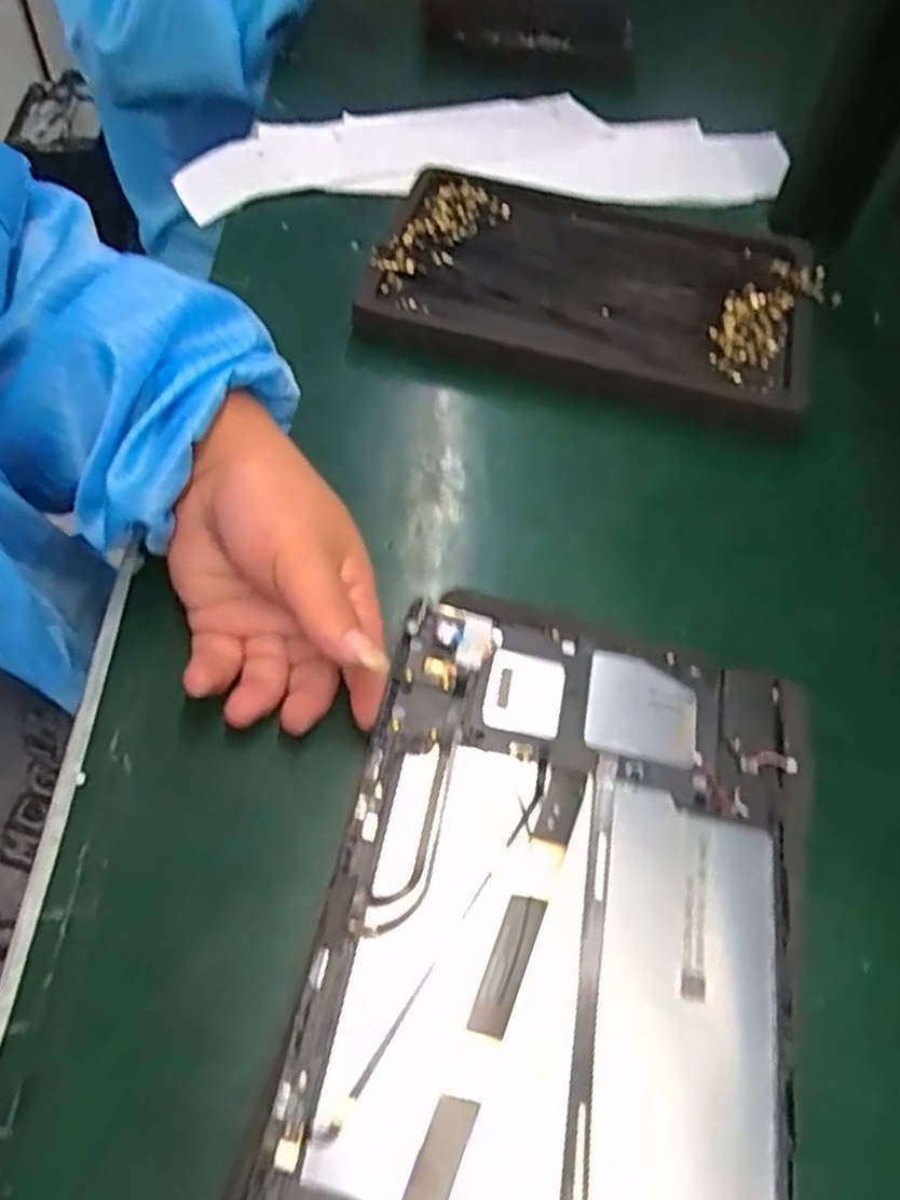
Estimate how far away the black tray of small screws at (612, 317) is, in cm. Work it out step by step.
Edge pixels: (374, 251), (808, 341)
True span ~ 26.1 cm
Apparent span = sqrt((808 - 374)**2 + (341 - 251)**2) = 443 px
Focal length ~ 850 px
Distance from the camera = focal length * true span / apparent span = 850 * 26.1 / 443 = 50.1 cm
